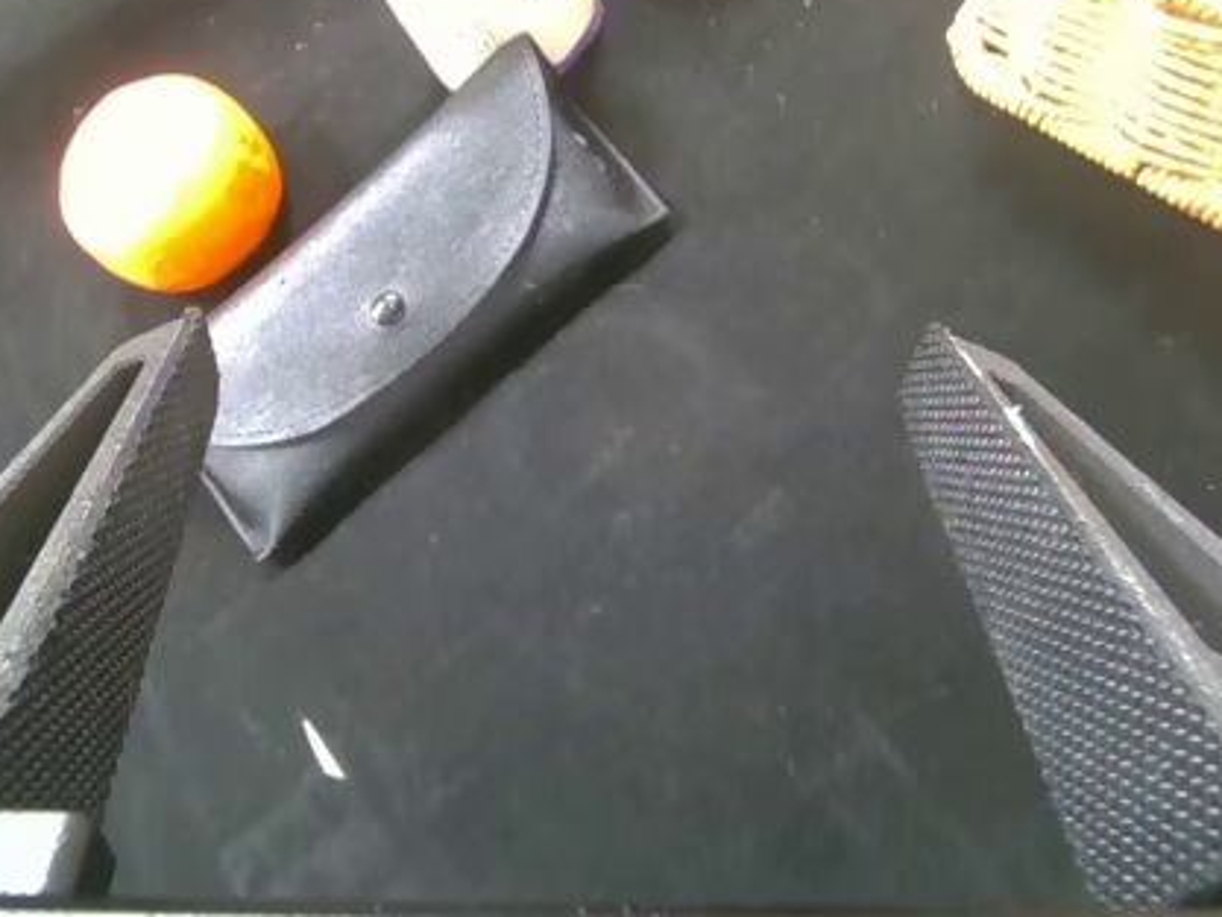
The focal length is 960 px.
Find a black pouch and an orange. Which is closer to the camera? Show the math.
Black pouch: pixel (423, 300), depth ~ 27.4 cm
Orange: pixel (171, 177), depth ~ 31.4 cm
Comparison: 27.4 < 31.4
Closer to the camera: black pouch
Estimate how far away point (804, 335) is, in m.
0.254
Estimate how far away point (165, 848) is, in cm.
27.2
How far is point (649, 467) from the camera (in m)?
0.257
